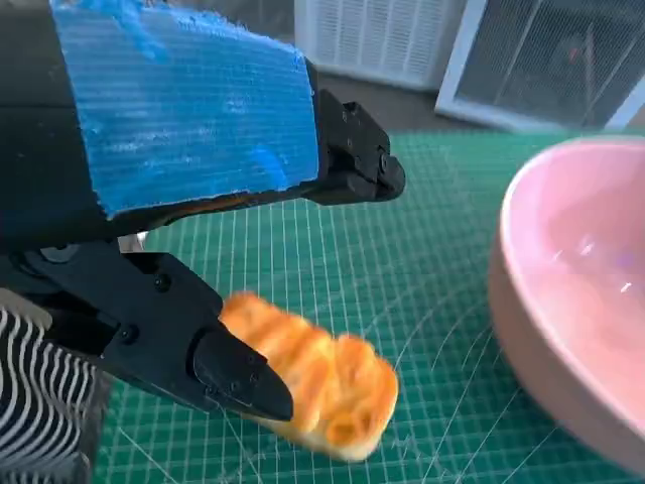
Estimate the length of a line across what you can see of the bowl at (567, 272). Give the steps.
Physical size ≈ 15.9 cm
Opposite edges: (566, 142), (566, 429)
Apparent size = 429 - 142 = 287 px
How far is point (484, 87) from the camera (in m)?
1.290
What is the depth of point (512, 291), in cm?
18.6
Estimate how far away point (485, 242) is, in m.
0.312
